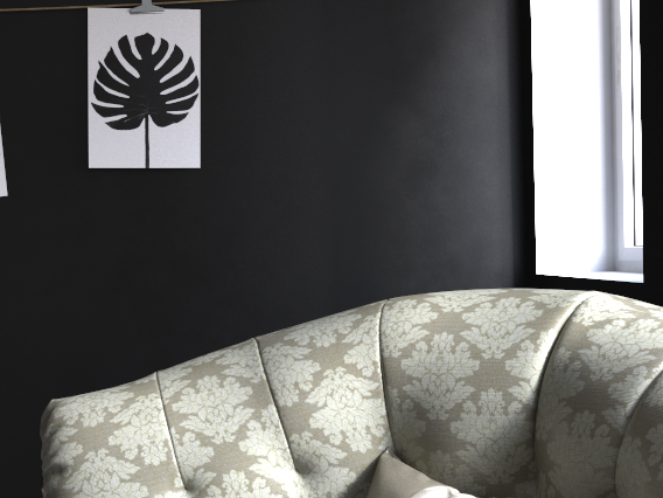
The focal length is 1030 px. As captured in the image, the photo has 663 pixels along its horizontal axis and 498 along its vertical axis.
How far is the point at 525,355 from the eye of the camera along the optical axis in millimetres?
1868

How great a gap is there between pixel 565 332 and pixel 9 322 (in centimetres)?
238

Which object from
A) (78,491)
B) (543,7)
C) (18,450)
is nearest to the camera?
(78,491)

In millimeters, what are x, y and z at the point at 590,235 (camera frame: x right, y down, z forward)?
(960, -48, 3947)

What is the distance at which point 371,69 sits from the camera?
3.89m

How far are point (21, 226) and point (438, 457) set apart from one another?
224cm

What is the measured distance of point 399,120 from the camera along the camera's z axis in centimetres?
391

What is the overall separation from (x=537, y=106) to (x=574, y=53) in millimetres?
243

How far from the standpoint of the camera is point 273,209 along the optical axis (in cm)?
382

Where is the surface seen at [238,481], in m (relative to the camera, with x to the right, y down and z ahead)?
(-0.18, 0.44, 1.93)

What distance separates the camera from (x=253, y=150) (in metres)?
3.81

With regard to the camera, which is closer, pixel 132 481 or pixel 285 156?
pixel 132 481

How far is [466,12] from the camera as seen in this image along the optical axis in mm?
3947

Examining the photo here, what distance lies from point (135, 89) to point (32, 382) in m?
1.12

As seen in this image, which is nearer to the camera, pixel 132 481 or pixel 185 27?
pixel 132 481

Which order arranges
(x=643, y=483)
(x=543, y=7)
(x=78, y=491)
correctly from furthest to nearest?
1. (x=543, y=7)
2. (x=78, y=491)
3. (x=643, y=483)

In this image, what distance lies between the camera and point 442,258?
3.94 m

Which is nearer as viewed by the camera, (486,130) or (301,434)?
(301,434)

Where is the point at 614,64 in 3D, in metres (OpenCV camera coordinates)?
(1.03, -0.67, 3.92)

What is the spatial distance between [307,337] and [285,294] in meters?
1.76

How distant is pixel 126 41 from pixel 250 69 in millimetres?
457

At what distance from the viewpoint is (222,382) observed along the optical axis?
80.3 inches

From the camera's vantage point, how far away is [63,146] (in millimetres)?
3684
